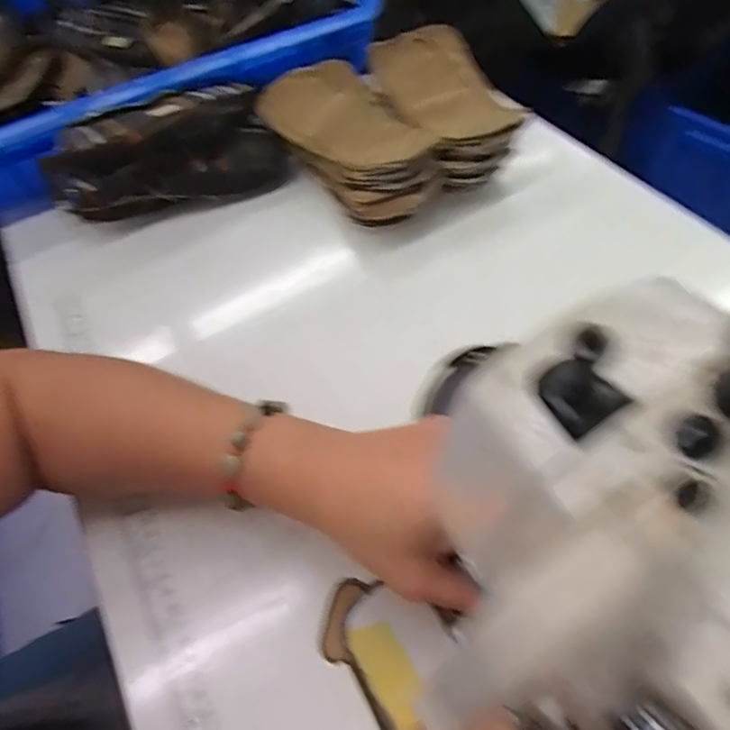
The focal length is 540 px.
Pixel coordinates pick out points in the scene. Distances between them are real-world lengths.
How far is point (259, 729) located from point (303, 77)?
0.52 meters

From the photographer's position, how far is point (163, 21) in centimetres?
63.9

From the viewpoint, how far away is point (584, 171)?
49.5 centimetres

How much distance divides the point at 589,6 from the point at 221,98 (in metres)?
0.62

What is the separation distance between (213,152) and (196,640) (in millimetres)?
413

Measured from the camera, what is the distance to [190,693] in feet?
0.94

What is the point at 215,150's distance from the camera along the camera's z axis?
0.51 metres

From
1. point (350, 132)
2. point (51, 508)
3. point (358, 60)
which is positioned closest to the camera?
point (350, 132)

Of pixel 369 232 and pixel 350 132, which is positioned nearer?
pixel 369 232

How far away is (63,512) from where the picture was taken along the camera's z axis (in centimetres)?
74.4

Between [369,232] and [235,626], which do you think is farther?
[369,232]

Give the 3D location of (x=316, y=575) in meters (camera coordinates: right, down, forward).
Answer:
(-0.028, 0.124, 0.319)

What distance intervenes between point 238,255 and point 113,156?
136 mm

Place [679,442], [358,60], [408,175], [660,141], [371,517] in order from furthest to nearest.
[660,141] → [358,60] → [408,175] → [371,517] → [679,442]

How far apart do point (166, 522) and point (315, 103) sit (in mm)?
405

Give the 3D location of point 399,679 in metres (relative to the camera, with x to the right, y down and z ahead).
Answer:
(0.018, 0.164, 0.282)

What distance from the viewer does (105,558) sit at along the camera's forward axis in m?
0.33

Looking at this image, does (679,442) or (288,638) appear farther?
(288,638)

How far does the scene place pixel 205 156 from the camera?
0.51 metres

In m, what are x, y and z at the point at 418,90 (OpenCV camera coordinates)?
(0.055, -0.283, 0.556)

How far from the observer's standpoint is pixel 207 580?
0.32m

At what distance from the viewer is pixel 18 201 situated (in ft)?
1.79

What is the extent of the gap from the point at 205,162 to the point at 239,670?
42.5 centimetres
